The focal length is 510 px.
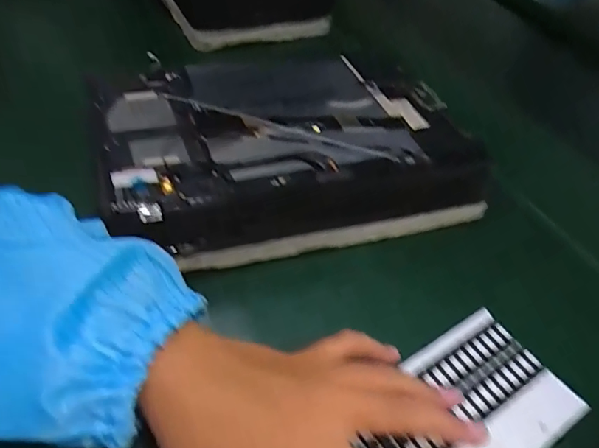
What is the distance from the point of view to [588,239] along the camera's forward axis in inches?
50.81

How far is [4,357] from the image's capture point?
7.92 inches

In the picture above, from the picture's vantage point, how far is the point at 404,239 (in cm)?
35.6

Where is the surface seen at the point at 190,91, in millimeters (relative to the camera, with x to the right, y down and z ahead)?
(-74, -91, 351)

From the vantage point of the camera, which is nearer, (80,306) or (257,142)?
(80,306)

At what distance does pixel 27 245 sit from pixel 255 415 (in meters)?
0.12

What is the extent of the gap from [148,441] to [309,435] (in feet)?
0.27

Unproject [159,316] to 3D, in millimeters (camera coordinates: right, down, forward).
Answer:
(-64, 42, 233)

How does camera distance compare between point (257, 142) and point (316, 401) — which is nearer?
point (316, 401)

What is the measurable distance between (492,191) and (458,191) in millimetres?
30

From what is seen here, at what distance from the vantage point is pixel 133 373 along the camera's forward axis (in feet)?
0.71

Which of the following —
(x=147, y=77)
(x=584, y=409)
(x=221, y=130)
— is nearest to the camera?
(x=584, y=409)

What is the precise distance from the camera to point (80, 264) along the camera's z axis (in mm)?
220

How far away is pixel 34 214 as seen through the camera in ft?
0.81

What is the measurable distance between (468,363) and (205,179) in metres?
0.18

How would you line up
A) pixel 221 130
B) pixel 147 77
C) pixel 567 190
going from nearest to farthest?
pixel 221 130, pixel 147 77, pixel 567 190

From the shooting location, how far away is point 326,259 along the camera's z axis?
0.34m

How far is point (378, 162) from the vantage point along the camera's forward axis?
0.32m

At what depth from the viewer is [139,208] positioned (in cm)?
26.7

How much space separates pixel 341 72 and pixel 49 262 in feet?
0.79

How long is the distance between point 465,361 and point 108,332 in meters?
0.19

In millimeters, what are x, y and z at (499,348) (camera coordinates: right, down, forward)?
(117, 73, 301)

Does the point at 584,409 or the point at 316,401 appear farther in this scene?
the point at 584,409
